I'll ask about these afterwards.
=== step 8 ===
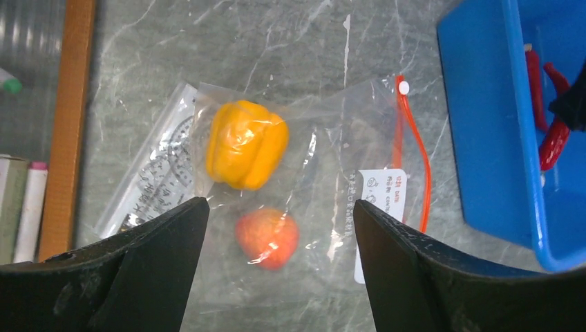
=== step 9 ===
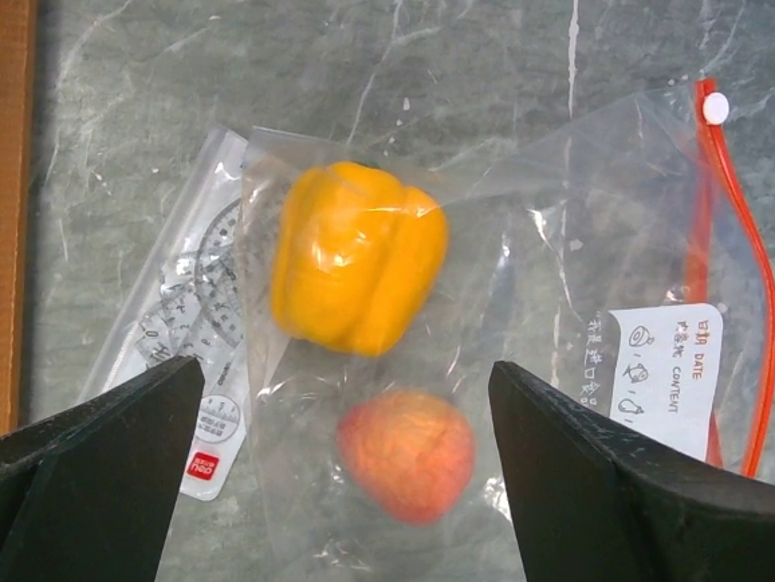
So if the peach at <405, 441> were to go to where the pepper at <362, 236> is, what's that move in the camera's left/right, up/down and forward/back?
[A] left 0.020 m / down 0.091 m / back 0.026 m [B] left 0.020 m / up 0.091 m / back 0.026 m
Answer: [B] left 0.020 m / up 0.091 m / back 0.026 m
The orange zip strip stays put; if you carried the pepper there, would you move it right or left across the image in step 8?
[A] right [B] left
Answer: [A] right
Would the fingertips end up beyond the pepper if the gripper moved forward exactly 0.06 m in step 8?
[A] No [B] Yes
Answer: [A] No
